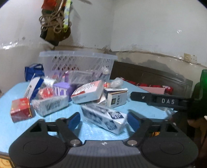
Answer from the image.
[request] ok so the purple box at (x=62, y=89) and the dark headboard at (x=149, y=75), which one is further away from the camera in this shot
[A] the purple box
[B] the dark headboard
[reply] [B]
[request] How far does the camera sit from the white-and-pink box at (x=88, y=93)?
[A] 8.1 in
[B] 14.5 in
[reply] [A]
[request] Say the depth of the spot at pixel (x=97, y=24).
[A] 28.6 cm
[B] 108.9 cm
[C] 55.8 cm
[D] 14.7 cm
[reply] [B]
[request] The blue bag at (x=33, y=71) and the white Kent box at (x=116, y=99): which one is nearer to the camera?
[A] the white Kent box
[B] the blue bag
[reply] [A]
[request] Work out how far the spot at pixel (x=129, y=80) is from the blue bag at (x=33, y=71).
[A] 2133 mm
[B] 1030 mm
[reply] [B]
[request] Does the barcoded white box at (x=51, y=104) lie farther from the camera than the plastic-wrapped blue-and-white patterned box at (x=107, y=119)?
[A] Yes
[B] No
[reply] [A]
